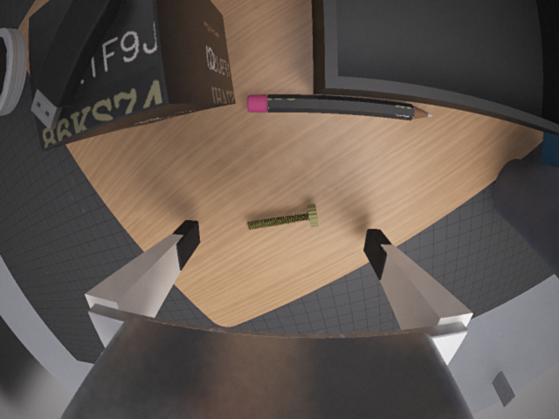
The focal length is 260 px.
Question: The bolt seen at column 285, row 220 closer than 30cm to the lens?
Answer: yes

